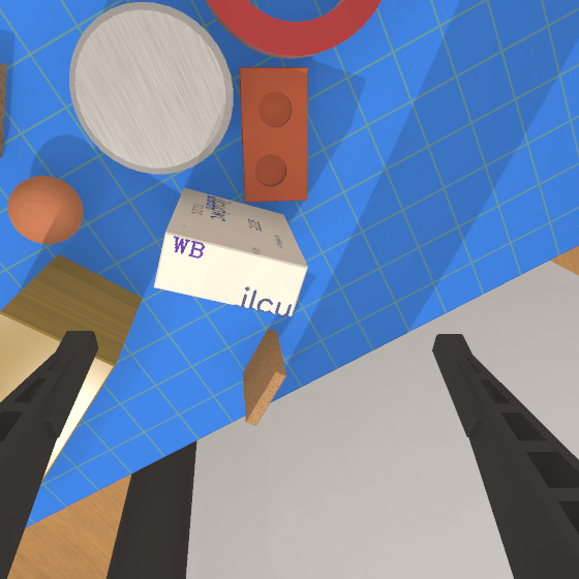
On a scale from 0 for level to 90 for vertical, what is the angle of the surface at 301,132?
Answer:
1°
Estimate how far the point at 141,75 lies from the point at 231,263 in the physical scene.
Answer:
114 mm
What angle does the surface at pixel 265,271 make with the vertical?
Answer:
90°
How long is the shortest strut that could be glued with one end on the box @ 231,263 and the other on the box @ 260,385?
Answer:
59 mm
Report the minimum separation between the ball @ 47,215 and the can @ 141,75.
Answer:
32 mm
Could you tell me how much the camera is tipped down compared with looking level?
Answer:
66°
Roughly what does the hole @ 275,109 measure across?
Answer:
20 mm
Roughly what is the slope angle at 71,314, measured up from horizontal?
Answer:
90°
